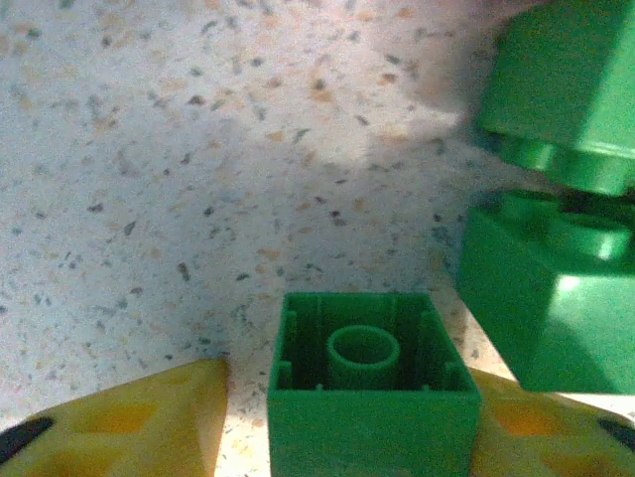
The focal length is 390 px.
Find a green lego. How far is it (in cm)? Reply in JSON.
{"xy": [373, 393], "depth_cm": 5.7}
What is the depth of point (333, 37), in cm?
6.8
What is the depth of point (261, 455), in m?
0.102
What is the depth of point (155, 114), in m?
0.073
